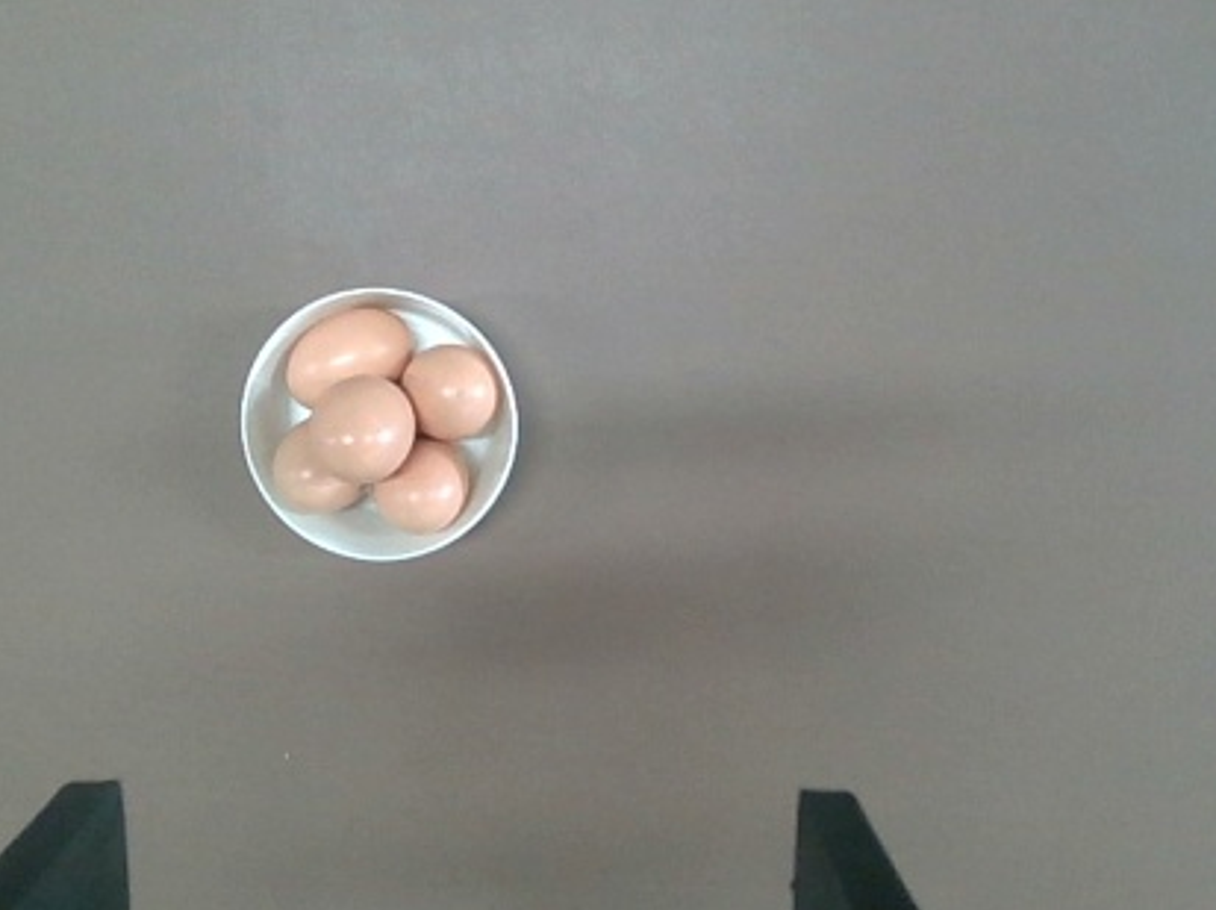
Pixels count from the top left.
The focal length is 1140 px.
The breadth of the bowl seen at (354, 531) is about 120 millimetres.
